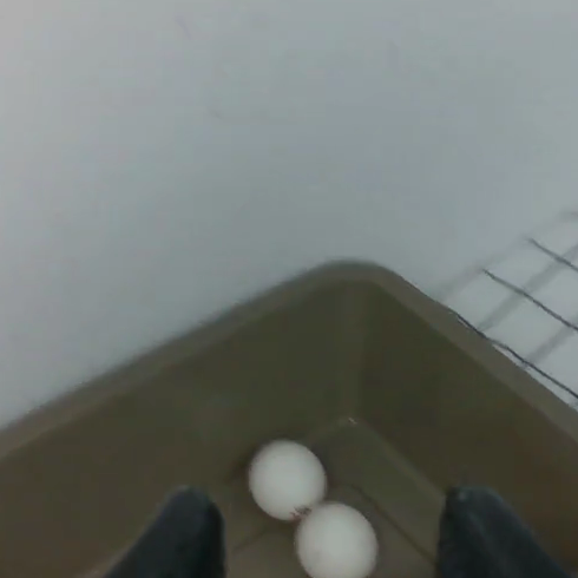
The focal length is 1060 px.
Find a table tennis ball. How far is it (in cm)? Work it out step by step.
Pixel: (288, 478)
Edge pixels: (262, 449), (309, 508)
Apparent size = √((309 − 262)² + (508 − 449)²) = 75 px
Actual size ≈ 3.9 cm
Depth = focal length × actual size / apparent size = 1060 × 3.9 / 75 = 55.1 cm
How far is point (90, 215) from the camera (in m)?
0.47
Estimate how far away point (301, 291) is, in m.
0.57
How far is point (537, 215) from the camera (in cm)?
74.4
